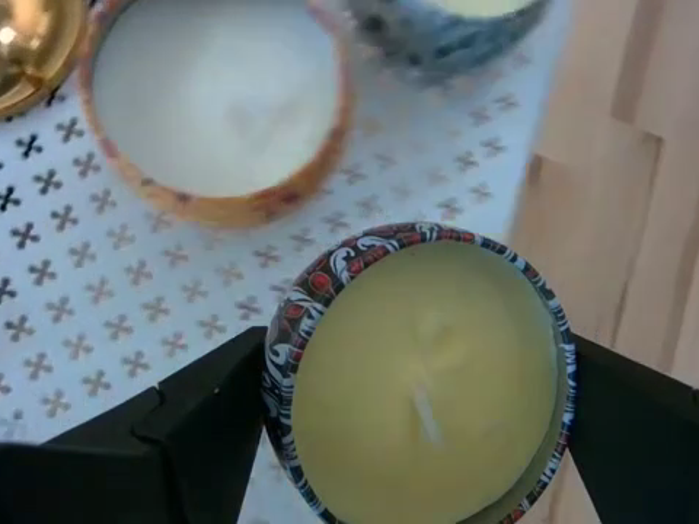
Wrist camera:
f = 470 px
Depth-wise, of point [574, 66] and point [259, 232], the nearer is point [259, 232].
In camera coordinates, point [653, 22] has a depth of 333mm.
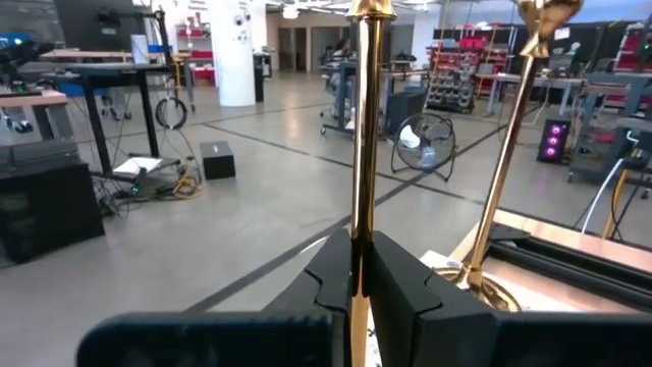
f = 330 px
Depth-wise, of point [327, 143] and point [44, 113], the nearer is point [44, 113].
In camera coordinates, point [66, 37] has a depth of 2060mm.
